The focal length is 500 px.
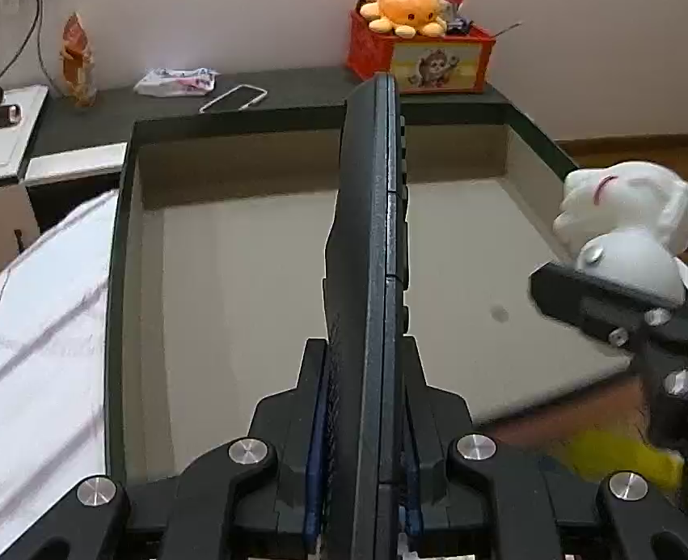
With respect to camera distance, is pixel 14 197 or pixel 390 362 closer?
pixel 390 362

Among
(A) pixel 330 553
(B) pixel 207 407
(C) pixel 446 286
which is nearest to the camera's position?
(A) pixel 330 553

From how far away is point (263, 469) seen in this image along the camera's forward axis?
7.6 centimetres

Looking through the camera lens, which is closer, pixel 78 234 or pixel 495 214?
pixel 78 234

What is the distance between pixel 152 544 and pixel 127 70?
1.253m

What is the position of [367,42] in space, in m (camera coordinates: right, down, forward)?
(0.056, -0.576, 1.118)

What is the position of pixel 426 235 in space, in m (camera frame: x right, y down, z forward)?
(0.053, -0.028, 0.317)

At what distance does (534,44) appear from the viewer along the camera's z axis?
1416 millimetres

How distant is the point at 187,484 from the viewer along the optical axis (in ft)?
0.231

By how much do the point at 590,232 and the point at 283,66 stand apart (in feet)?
3.984

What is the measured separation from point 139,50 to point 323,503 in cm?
123.5

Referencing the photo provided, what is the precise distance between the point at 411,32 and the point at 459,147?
2.669 ft

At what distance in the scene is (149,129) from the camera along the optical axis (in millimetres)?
287

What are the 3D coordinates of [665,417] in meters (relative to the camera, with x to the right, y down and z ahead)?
(0.073, 0.034, 0.095)

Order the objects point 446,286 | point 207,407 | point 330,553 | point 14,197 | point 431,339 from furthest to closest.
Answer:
point 14,197, point 446,286, point 431,339, point 207,407, point 330,553

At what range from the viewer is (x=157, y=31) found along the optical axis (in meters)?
1.029

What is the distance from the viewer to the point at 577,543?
6.4cm

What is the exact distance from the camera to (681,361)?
10.5 cm

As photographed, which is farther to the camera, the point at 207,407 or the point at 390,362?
the point at 207,407

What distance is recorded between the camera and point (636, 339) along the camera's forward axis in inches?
4.71

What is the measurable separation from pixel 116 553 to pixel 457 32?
1.319m

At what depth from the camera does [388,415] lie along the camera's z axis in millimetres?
80

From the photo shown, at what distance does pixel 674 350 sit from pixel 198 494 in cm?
11.4
